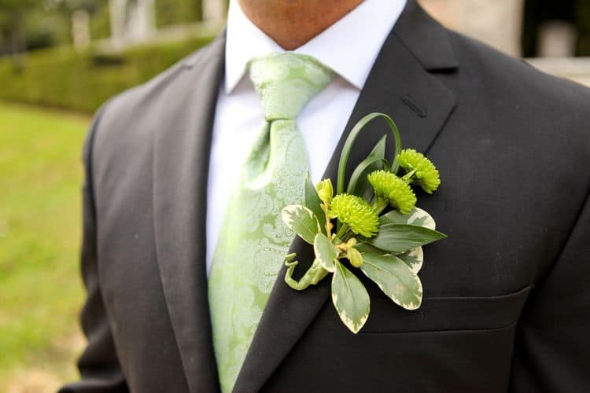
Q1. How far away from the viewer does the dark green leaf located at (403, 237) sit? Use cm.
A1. 54.7 cm

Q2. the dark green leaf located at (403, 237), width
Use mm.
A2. 16 mm

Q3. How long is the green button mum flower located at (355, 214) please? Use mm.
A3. 31 mm

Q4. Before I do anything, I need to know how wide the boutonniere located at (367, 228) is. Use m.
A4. 0.092 m

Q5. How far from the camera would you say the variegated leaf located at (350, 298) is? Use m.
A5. 0.541 m

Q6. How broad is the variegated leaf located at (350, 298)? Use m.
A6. 0.020 m

